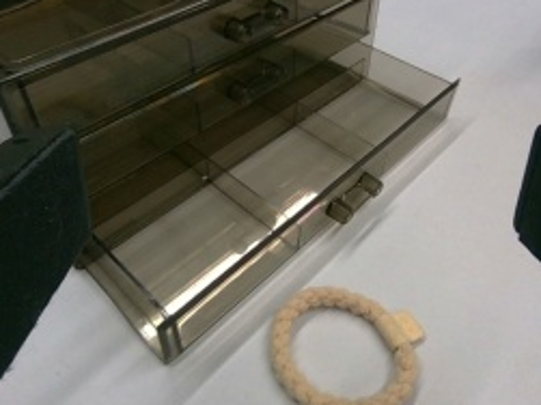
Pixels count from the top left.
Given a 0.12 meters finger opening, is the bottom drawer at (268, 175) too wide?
No
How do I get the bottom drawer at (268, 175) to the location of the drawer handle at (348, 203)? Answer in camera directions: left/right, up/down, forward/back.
0.039 meters right, 0.013 meters down, 0.037 meters back
